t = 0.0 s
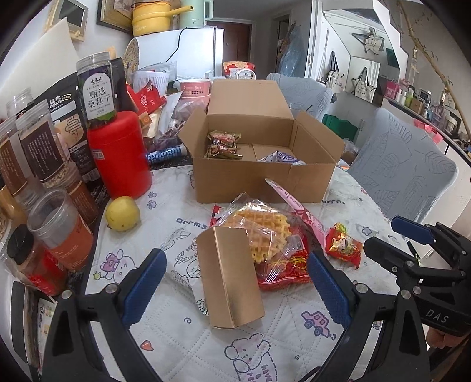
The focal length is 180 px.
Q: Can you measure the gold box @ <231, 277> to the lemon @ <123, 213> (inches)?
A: 7.3
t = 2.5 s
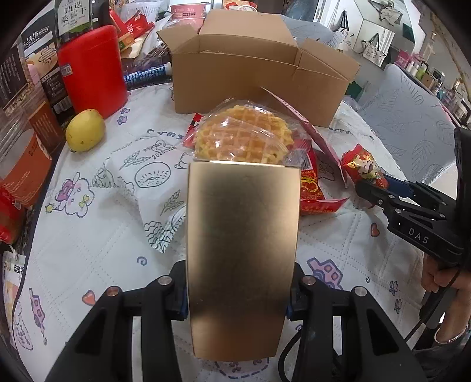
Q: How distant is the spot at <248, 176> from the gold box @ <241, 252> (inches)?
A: 1.3
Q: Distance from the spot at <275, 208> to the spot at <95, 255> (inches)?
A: 5.9
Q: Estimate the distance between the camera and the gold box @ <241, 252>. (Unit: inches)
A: 2.8
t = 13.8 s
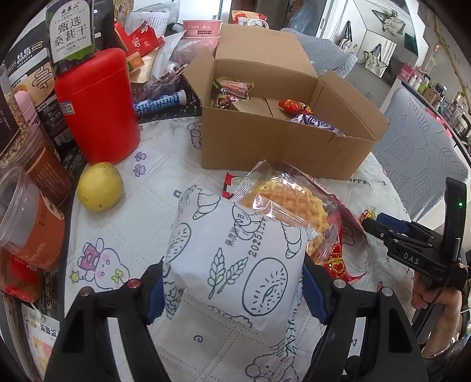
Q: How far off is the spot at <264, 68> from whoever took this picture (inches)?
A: 11.7
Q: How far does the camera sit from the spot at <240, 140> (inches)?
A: 7.3
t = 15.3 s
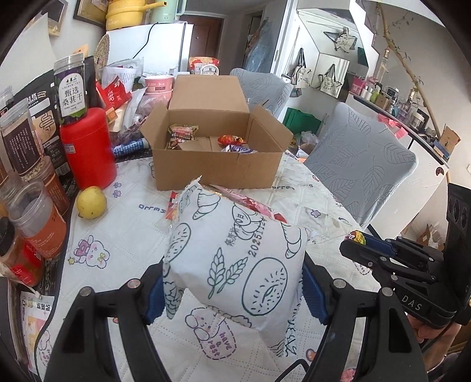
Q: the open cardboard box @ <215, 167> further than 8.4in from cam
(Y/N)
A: Y.
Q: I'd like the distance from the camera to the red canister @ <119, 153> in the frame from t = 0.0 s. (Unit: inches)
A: 9.4
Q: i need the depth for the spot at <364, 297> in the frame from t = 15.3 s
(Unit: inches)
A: 2.4
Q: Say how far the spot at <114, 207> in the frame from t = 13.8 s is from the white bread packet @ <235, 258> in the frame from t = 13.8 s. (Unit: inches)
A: 7.0
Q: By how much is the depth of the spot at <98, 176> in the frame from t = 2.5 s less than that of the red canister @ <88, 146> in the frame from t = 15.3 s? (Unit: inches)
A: 4.3
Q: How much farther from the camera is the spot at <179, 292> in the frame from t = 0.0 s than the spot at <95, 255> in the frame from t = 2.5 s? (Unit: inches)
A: 3.0
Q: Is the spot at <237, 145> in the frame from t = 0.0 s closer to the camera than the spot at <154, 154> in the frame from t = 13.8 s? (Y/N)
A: N.
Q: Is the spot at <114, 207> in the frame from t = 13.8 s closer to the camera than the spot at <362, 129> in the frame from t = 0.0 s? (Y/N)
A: Y.
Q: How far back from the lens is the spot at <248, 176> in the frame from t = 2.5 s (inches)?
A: 3.0
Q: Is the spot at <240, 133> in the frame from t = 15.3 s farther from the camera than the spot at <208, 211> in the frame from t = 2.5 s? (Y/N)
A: Y.
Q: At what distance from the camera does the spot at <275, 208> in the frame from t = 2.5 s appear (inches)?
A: 3.0
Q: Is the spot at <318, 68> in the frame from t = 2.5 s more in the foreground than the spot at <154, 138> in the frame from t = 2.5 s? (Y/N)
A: N.
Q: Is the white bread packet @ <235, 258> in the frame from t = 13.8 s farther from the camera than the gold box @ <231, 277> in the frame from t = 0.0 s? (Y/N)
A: N.
